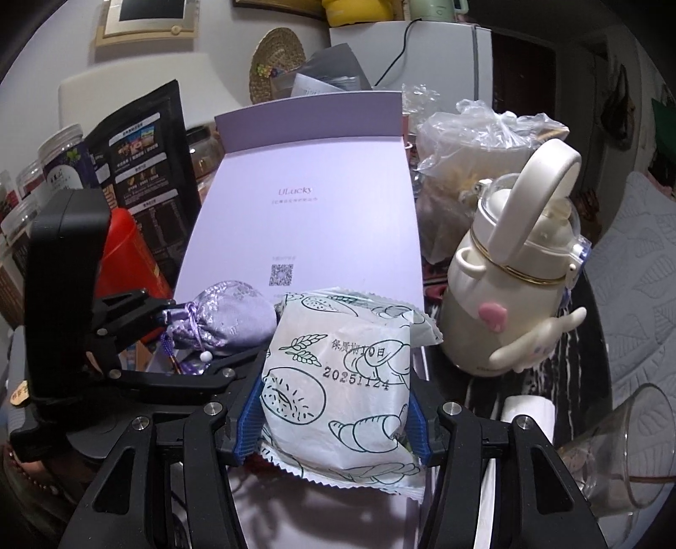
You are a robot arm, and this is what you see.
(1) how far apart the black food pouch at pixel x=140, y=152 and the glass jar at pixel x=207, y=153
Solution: 17.1 centimetres
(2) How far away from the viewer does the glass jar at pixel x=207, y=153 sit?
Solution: 37.3 centimetres
